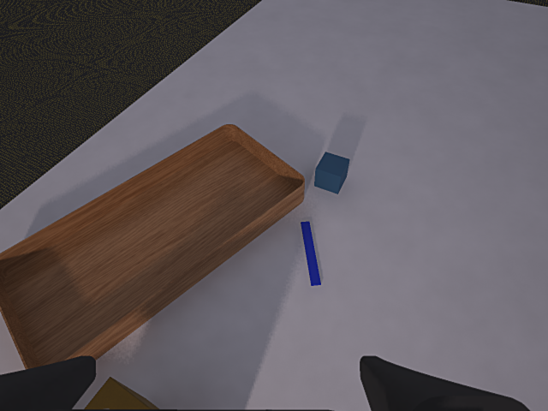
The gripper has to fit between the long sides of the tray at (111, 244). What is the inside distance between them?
6.3 in

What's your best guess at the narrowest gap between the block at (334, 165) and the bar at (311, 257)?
2.3 in

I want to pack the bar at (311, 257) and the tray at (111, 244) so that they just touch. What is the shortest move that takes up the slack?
0.9 in

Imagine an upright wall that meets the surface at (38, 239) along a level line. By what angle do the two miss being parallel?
0 degrees

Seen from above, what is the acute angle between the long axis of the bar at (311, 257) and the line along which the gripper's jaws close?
84 degrees

